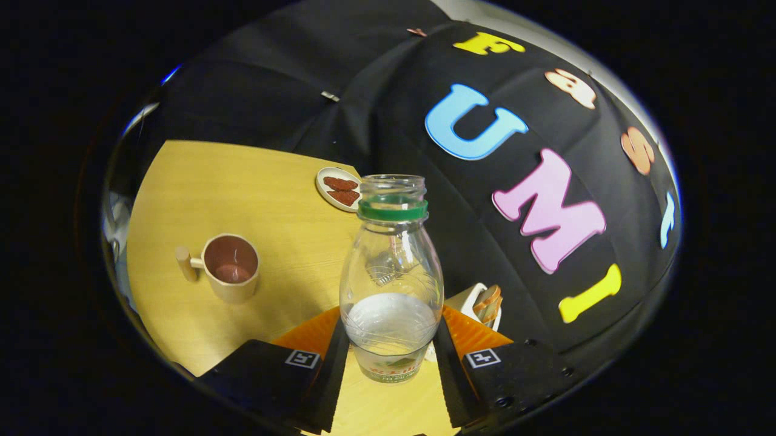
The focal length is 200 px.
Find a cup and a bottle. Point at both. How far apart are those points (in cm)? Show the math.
Cup: pixel (227, 261), depth ≈ 23.0 cm
Bottle: pixel (391, 285), depth ≈ 8.9 cm
Offset in the image plane ≈ 26.5 cm
Depth offset = 23.0 − 8.9 = 14.1 cm
Straight-line distance = √(offset in the image plane² + depth offset²) = √(26.5² + 14.1²) = 30.0 cm
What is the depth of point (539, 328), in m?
0.480
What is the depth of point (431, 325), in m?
0.096
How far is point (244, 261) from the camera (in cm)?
24.0
